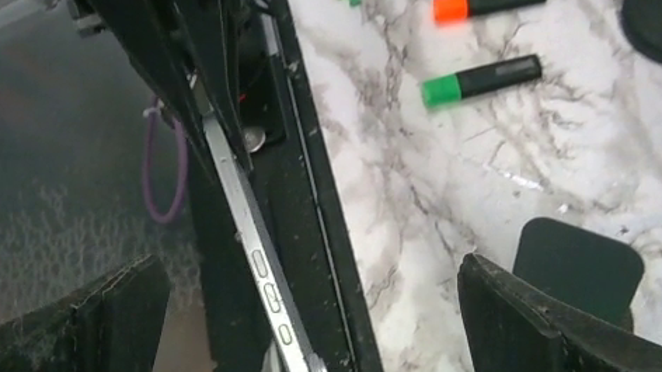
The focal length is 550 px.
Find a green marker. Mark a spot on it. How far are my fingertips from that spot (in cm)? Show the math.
Where the fingertips would meet: at (309, 265), depth ≈ 14.9 cm
Green marker: at (446, 90), depth ≈ 49.9 cm
Forward = object depth - fingertip depth = 49.9 - 14.9 = 35.0 cm
Right of the fingertips ≈ 11.1 cm
Down from the fingertips ≈ -11.3 cm
Total distance = √(forward² + right² + down²) = √(35.0² + 11.1² + (-11.3)²) = 38.4 cm
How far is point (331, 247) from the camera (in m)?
0.50
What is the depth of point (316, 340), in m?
0.47
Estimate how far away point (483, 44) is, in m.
0.52
